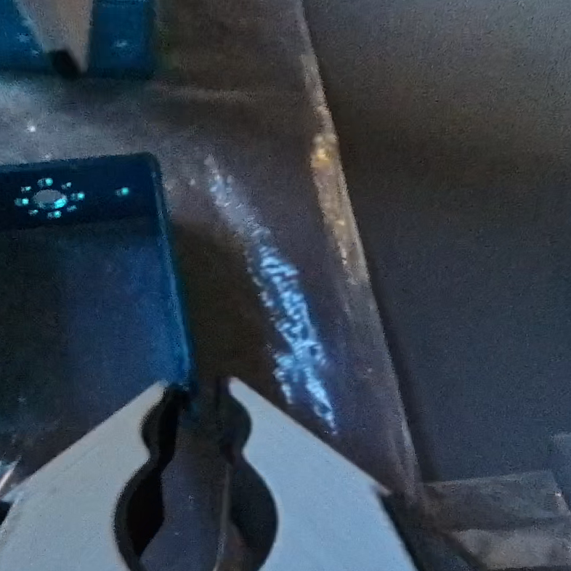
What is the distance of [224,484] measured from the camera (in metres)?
0.144

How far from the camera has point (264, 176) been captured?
18.7 cm

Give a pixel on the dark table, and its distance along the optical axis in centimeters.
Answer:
(488, 124), 21.2 centimeters

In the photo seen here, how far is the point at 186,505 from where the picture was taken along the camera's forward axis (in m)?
0.139

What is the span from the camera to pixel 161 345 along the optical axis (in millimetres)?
157

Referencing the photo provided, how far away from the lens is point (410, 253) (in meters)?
0.187

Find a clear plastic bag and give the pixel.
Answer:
[292, 214]

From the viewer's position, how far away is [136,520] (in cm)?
9.3
